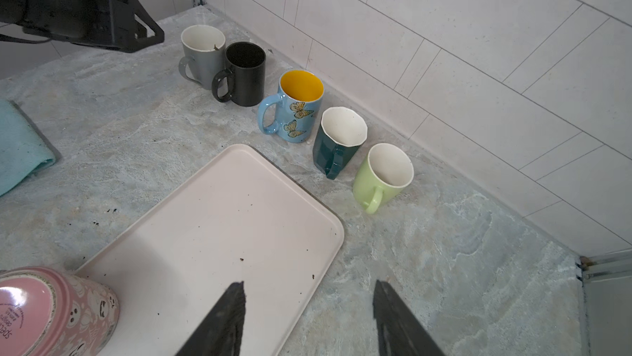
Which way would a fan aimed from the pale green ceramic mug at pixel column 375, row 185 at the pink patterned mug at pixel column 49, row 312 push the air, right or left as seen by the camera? left
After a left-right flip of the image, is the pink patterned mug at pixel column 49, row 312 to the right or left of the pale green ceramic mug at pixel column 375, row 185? right
